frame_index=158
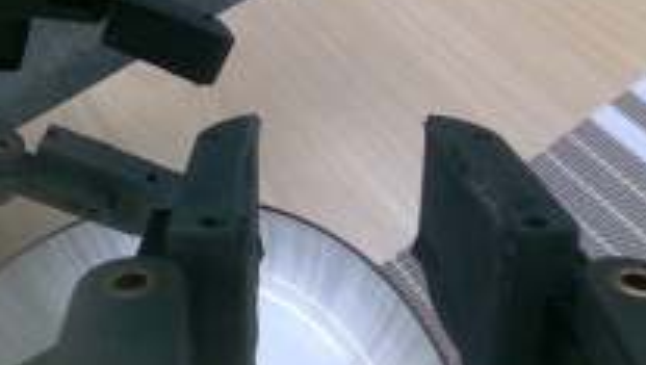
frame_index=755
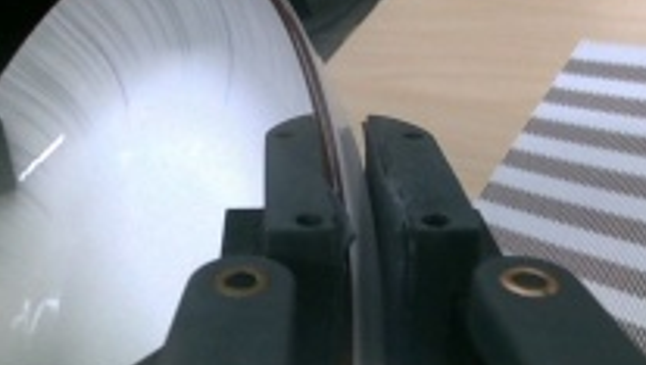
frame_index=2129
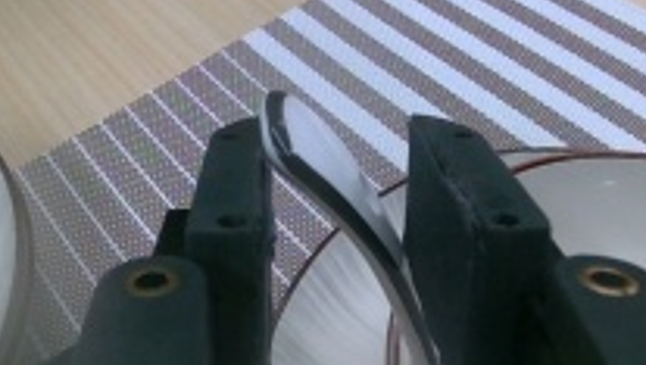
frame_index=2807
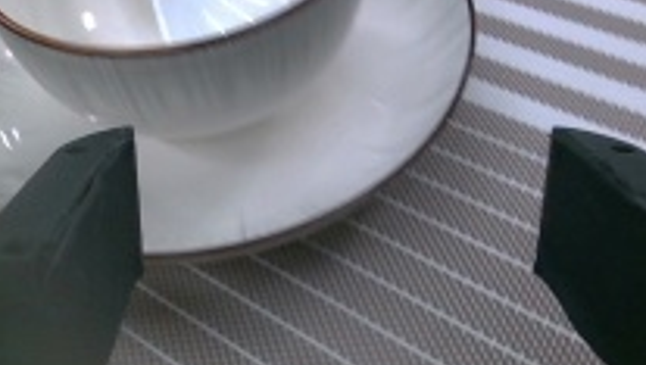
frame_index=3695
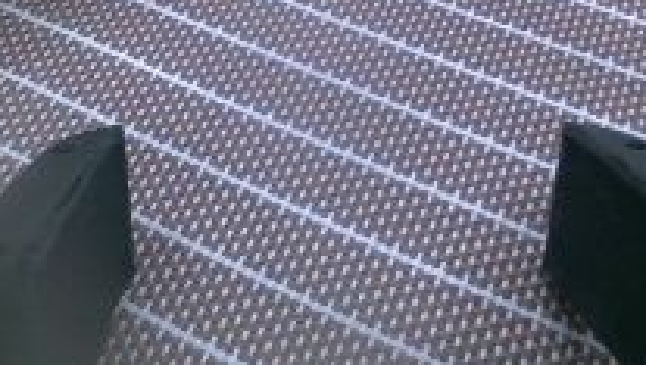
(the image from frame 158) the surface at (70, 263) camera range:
23.2 cm
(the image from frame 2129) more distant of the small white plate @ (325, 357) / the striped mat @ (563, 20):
The striped mat
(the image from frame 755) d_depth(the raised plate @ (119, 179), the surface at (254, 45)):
3.6 cm
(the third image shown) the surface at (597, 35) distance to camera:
30.6 cm
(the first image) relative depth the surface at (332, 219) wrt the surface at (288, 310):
4.0 cm
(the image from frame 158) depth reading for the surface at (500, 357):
8.0 cm
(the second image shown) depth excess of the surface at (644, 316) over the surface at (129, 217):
7.8 cm
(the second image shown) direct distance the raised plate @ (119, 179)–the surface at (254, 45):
6.2 cm
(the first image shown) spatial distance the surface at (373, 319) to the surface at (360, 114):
11.3 cm
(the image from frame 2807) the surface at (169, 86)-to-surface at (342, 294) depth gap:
3.8 cm
